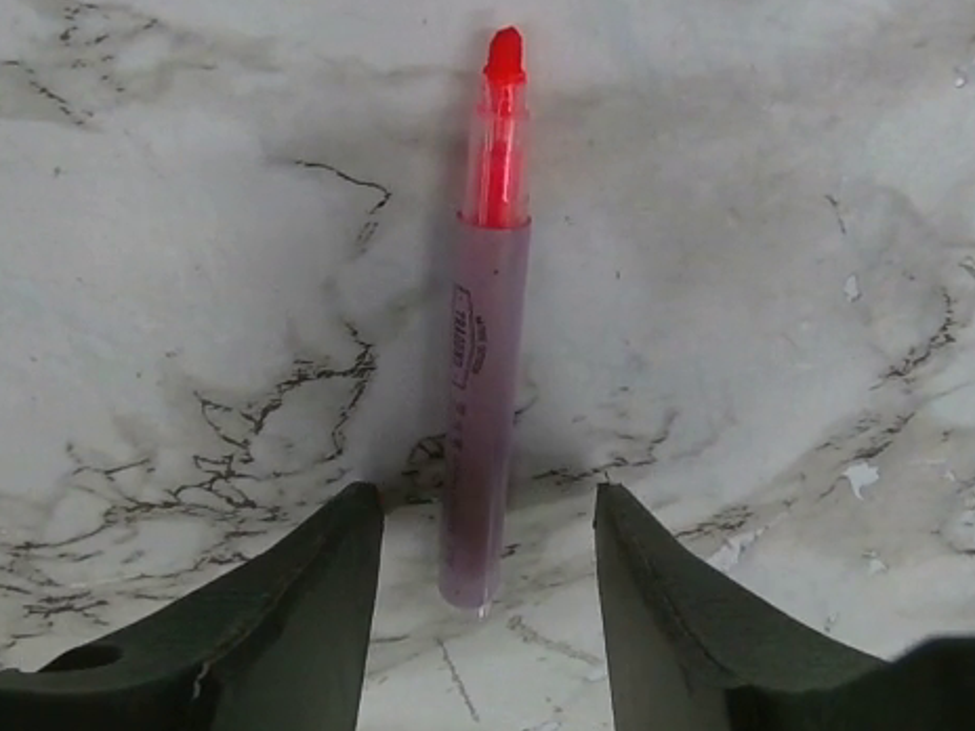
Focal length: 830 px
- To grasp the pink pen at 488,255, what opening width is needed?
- 11 millimeters.
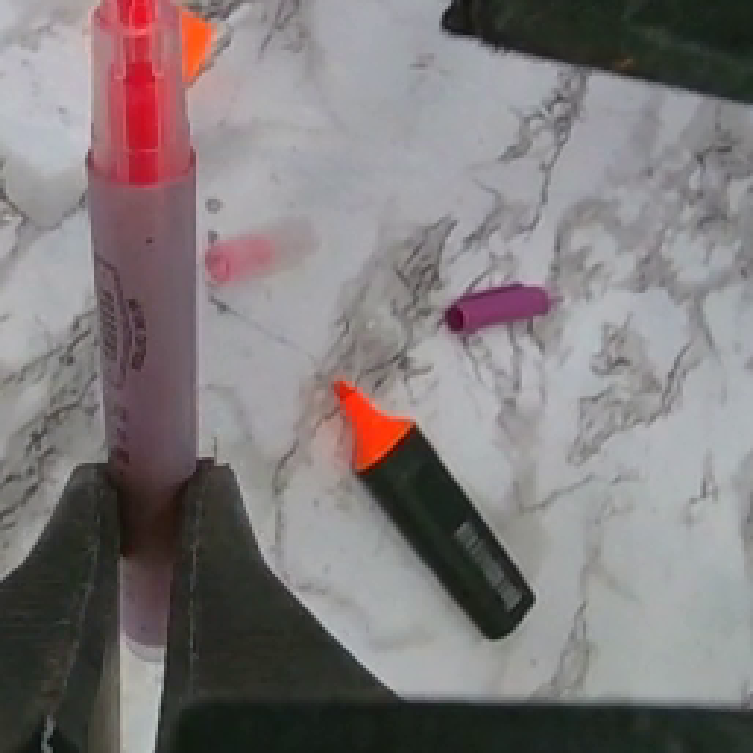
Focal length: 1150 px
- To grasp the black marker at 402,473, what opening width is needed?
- 23 millimeters.
